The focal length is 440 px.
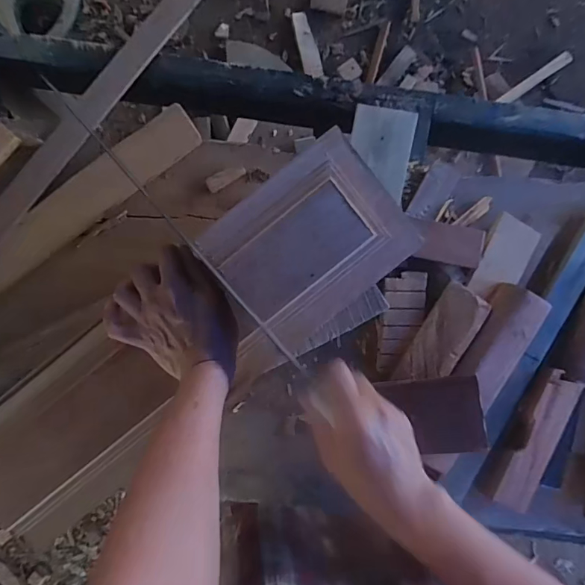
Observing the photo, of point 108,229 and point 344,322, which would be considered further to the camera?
point 108,229

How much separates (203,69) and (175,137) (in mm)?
92

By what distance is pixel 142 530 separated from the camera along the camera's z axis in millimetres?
241

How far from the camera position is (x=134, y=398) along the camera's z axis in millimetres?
412

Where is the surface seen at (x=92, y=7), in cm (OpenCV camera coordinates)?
(-53.4, -75.5, 117.4)

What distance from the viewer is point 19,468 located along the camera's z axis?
40.7 cm

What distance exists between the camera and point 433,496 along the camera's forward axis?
0.325 meters

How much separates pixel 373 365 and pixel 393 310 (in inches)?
2.73

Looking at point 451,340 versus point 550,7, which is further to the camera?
point 550,7

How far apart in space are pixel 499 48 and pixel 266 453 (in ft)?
4.208

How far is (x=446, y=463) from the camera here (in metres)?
0.489

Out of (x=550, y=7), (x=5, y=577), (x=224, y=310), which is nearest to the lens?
(x=224, y=310)

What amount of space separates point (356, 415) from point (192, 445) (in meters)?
0.126

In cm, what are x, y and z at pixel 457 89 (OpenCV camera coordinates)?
(45.1, -55.5, 126.0)

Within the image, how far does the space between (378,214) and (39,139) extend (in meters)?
0.392

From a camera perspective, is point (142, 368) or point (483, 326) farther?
point (483, 326)

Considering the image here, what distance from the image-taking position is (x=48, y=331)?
1.544 feet

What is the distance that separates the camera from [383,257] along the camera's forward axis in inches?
17.00

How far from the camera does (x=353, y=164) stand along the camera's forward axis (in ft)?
1.408

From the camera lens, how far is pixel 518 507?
0.479 metres

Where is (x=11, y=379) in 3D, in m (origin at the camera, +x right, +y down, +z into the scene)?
(-0.282, 0.088, 0.418)

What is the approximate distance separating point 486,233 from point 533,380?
0.174m

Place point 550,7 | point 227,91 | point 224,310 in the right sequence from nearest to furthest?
point 224,310
point 227,91
point 550,7
